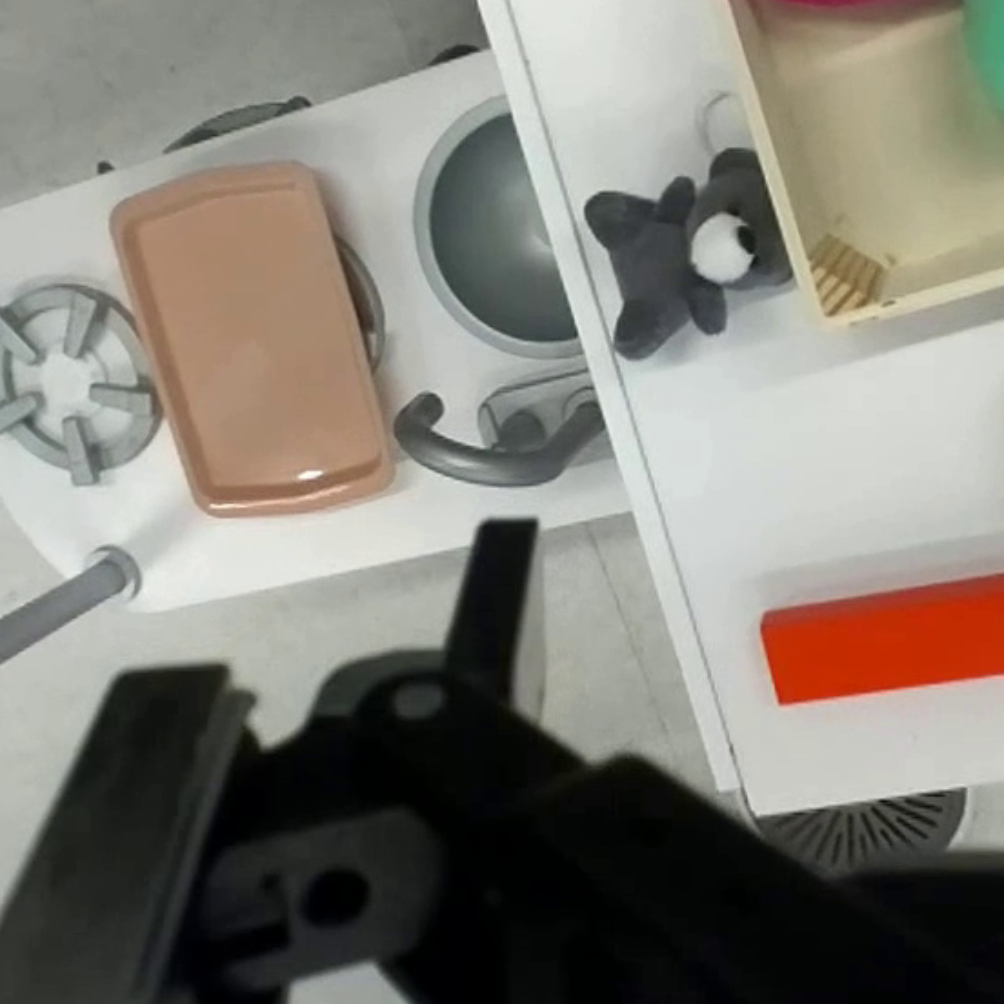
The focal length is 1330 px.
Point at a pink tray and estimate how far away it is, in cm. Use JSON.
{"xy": [255, 342], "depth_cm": 87.4}
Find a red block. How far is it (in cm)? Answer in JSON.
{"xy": [910, 641], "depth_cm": 42.8}
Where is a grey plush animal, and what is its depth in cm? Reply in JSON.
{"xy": [655, 261], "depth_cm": 40.2}
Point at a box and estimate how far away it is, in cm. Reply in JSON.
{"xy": [901, 135], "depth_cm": 40.1}
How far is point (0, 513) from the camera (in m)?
1.539
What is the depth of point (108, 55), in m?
1.365
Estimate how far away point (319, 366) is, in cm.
86.9
